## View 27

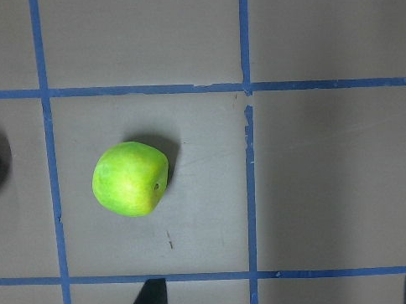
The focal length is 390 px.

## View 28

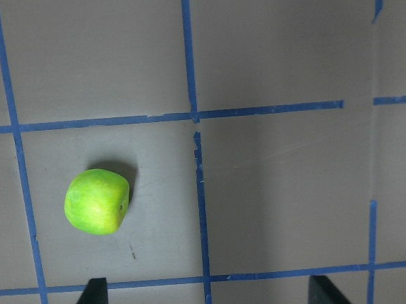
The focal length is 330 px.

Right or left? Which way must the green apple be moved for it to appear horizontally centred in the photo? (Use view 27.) Right.
